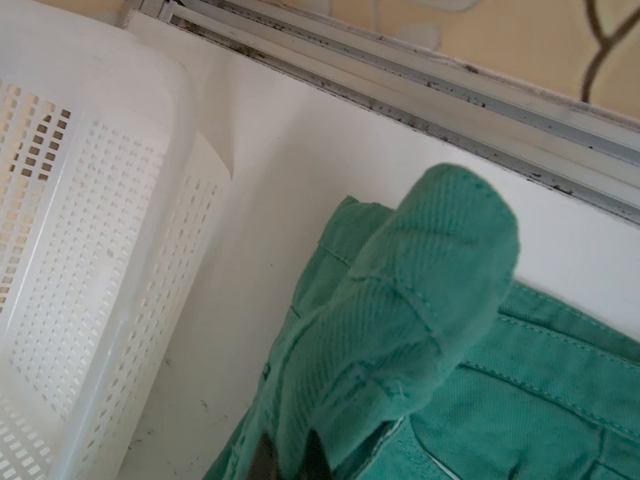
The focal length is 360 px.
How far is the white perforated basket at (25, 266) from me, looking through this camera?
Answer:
32.9 cm
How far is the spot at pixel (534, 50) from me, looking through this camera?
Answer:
23.6 cm
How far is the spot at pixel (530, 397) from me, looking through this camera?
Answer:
20.2 cm
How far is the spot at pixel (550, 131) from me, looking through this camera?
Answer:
25.6 cm
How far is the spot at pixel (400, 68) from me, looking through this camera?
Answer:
28.6 cm
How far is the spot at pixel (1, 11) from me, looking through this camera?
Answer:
22.9 cm
